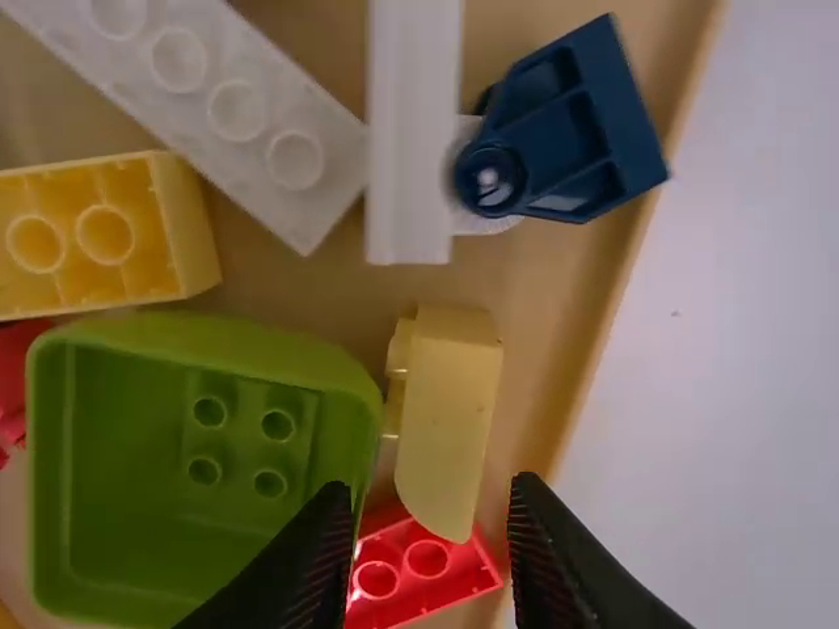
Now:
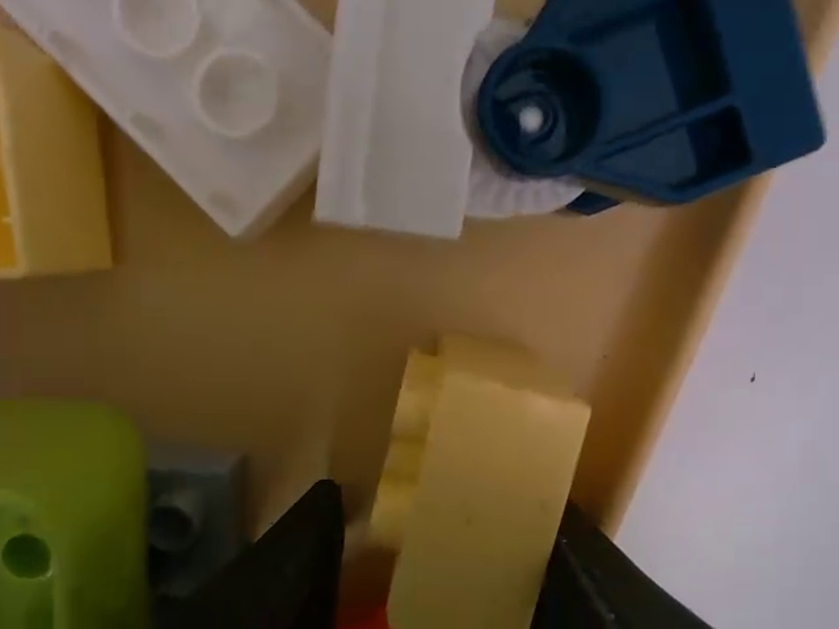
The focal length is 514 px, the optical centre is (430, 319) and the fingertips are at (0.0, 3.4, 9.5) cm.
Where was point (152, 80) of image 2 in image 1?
[240, 158]
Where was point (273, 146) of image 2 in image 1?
[324, 193]
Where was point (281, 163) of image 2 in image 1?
[332, 206]
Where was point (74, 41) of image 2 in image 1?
[189, 138]
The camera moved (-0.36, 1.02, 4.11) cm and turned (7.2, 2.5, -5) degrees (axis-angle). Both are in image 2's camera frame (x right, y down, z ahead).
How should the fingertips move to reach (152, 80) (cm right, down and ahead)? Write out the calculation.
In image 1: (240, 158)
Lens distortion: small
With the camera's turn undone = (240, 158) rotated by (-7.2, -2.5, 5) degrees = (233, 208)
Shift in y = 208 - 80 = 128 px
Pixels from centre = 208 - 319 = -111 px
Depth = (focal length × move down - pixels from centre × move ahead) / shift = (514 × 1.02 - (-111) × 4.11) / 128 = (524.28 - (-456.21)) / 128 = 980.49 / 128 = 7.7 cm
Right of the camera = (x - centre x) × depth / focal length = (152 - 430) × 7.7 / 514 = -4.2 cm
Down from the camera = (y - centre y) × depth / focal length = (80 - 319) × 7.7 / 514 = -3.6 cm
Offset = (right, down, depth) - fingertips = (-4.2, -3.6, 7.7) - (0.0, 3.4, 9.5) = (-4.2, -7.0, -1.8) cm
If I closed now, would that point be between the fingertips? no
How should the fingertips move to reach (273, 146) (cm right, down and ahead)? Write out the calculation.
In image 1: (324, 193)
Lens distortion: small
With the camera's turn undone = (324, 193) rotated by (-7.2, -2.5, 5) degrees = (312, 249)
Shift in y = 249 - 146 = 103 px
Pixels from centre = 249 - 319 = -70 px
Depth = (focal length × move down - pixels from centre × move ahead) / shift = (514 × 1.02 - (-70) × 4.11) / 103 = (524.28 - (-287.7)) / 103 = 811.98 / 103 = 7.9 cm
Right of the camera = (x - centre x) × depth / focal length = (273 - 430) × 7.9 / 514 = -2.4 cm
Down from the camera = (y - centre y) × depth / focal length = (146 - 319) × 7.9 / 514 = -2.7 cm
Offset = (right, down, depth) - fingertips = (-2.4, -2.7, 7.9) - (0.0, 3.4, 9.5) = (-2.4, -6.1, -1.6) cm
If I closed now, would that point be between the fingertips? no
